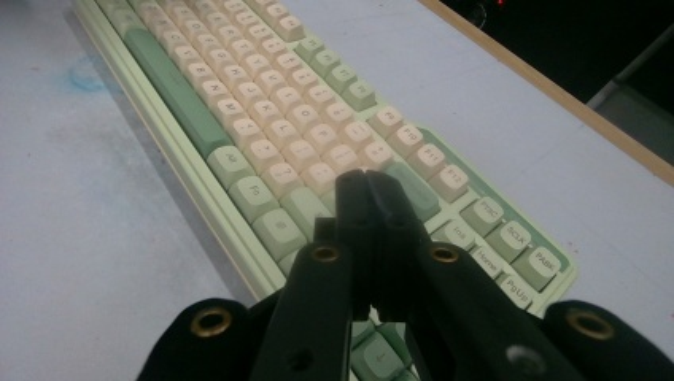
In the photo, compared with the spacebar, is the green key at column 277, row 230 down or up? down
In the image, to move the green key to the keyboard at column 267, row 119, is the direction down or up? up
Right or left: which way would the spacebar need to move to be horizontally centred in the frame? right
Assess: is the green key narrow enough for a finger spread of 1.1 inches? Yep.
